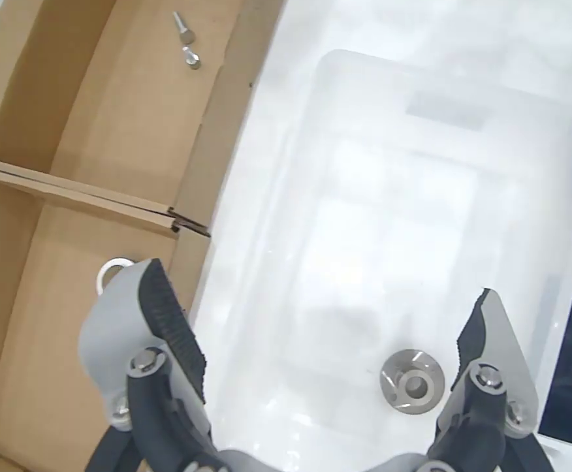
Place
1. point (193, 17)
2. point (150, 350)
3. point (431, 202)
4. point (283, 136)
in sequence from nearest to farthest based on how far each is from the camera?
point (150, 350)
point (431, 202)
point (283, 136)
point (193, 17)

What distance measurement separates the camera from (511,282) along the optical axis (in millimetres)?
256

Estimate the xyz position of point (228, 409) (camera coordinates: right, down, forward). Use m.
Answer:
(-0.056, 0.164, 0.285)

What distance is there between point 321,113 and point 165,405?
1.012ft

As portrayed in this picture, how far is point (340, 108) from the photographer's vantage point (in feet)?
1.056

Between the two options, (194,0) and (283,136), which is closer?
(283,136)

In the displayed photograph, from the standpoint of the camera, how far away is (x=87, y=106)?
0.380 m

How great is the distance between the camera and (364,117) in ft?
1.034

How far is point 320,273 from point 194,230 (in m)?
0.122

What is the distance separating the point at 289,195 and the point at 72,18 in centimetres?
30.5

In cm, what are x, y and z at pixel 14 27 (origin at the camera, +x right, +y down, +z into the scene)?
(-39.0, -30.0, 48.3)

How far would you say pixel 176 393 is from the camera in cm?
7.5

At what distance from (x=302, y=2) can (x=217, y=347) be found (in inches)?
14.51

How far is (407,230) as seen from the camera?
28.5 cm

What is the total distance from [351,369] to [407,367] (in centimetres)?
5.0

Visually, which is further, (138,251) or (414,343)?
(138,251)

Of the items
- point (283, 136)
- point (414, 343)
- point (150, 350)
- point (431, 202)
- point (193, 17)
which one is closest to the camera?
point (150, 350)

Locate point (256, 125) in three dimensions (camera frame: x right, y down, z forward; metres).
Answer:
(-0.029, -0.112, 0.336)

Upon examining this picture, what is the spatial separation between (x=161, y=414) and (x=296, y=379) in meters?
0.234

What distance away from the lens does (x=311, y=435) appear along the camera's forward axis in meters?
0.264

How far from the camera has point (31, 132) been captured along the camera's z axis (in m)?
0.349

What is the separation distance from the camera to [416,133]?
0.991 ft

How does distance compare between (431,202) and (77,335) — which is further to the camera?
(77,335)
